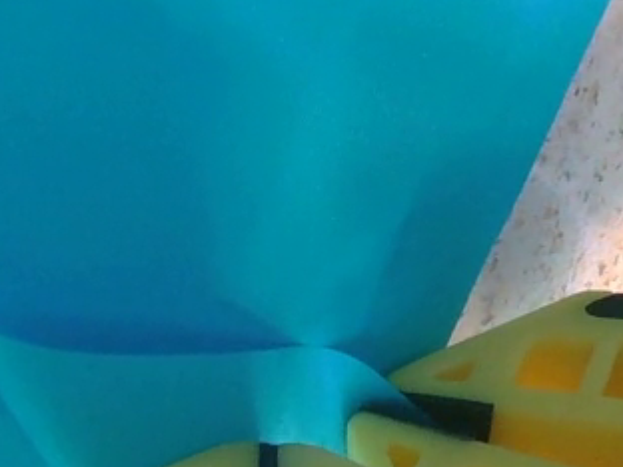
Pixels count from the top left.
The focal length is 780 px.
Would point (406, 220) be more than 9 cm from the camera in this shot?
=> Yes
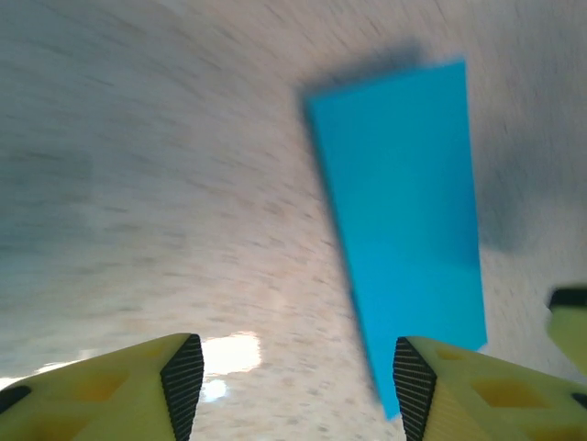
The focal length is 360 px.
Would point (234, 51) be more than 30 cm from the camera in this shot?
=> No
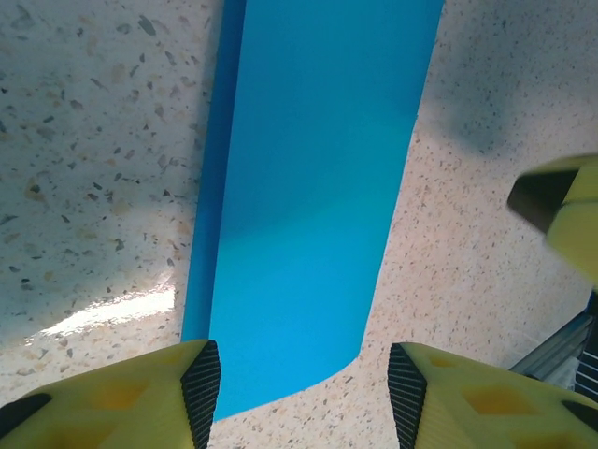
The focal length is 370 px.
Would point (564, 253) be more than 20 cm from the camera in this shot?
=> No
